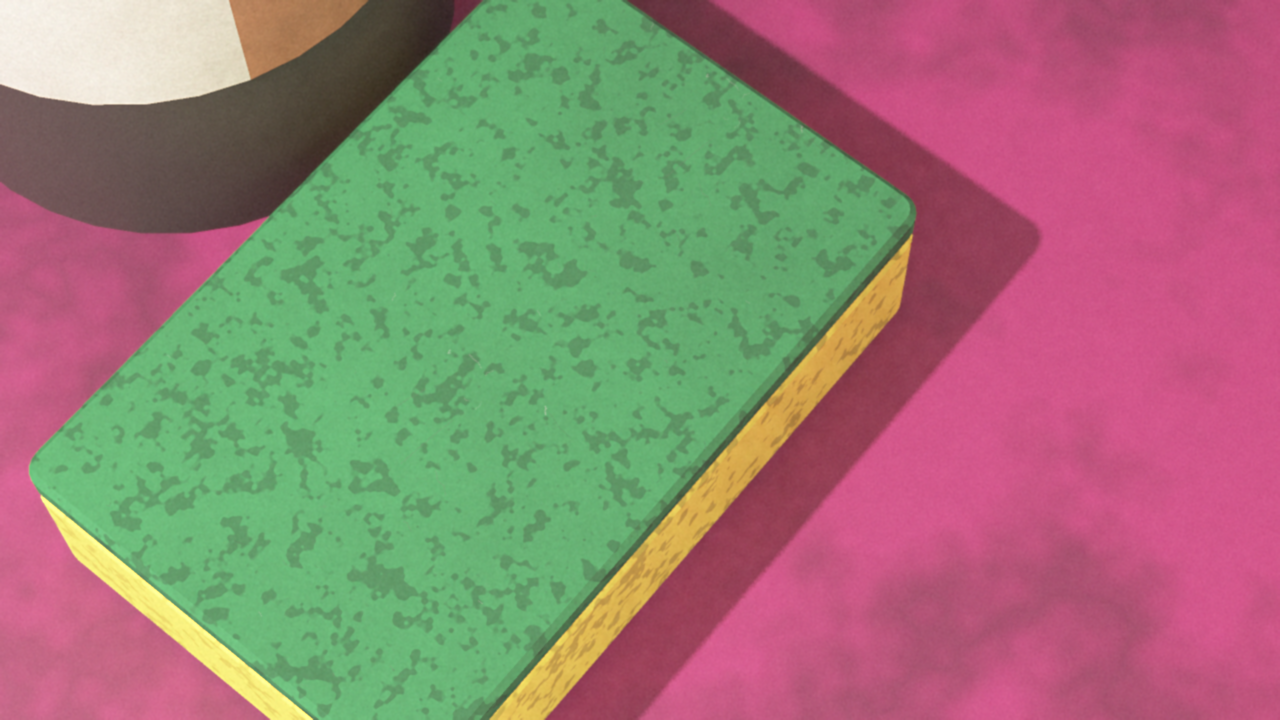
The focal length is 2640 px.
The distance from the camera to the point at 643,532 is 36.0 cm.
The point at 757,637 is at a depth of 38.5 cm.
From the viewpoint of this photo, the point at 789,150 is 38.3 cm away.
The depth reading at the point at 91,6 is 35.4 cm.
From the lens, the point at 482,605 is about 35.4 cm away.
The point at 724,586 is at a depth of 38.9 cm.
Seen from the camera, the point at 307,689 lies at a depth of 35.0 cm.
